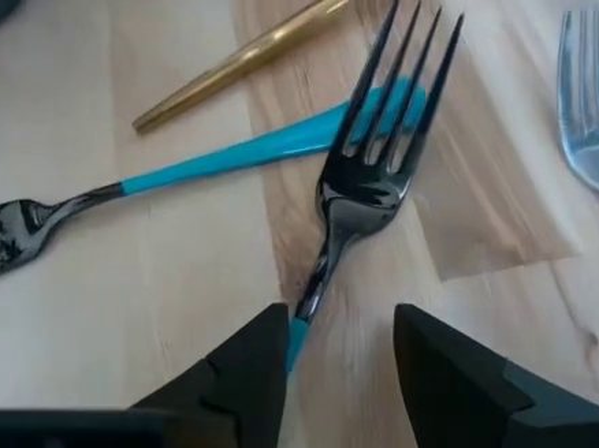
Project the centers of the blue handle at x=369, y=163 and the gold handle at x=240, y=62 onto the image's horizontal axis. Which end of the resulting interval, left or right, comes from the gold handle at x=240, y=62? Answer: Left
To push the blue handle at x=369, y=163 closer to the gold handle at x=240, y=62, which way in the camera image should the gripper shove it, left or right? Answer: Left
